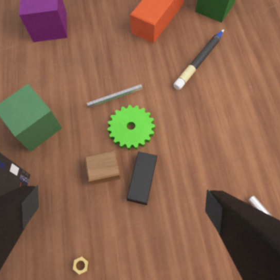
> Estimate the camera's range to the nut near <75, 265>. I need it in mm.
Roughly 251 mm.
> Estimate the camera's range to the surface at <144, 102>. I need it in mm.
Roughly 321 mm.
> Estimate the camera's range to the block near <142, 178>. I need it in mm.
Roughly 276 mm.
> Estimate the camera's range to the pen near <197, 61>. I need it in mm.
Roughly 330 mm.
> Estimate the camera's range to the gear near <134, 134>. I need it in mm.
Roughly 298 mm.
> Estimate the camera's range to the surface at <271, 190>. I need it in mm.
Roughly 282 mm.
